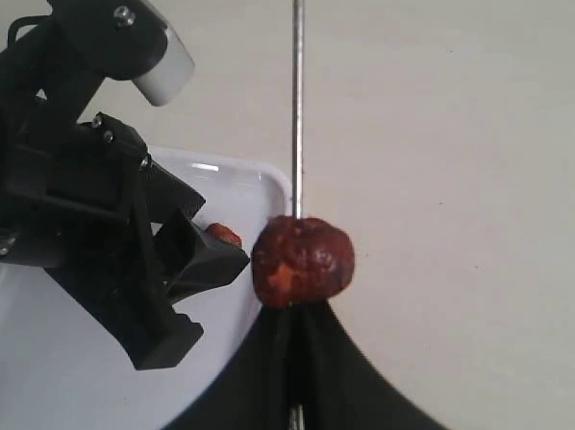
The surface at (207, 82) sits thirty-four centimetres from the camera.
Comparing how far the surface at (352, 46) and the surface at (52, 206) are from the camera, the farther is the surface at (352, 46).
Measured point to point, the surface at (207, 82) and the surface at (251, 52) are four centimetres apart.
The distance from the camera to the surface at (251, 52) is thirty-four centimetres.
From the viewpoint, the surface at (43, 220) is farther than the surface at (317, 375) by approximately eight centimetres.
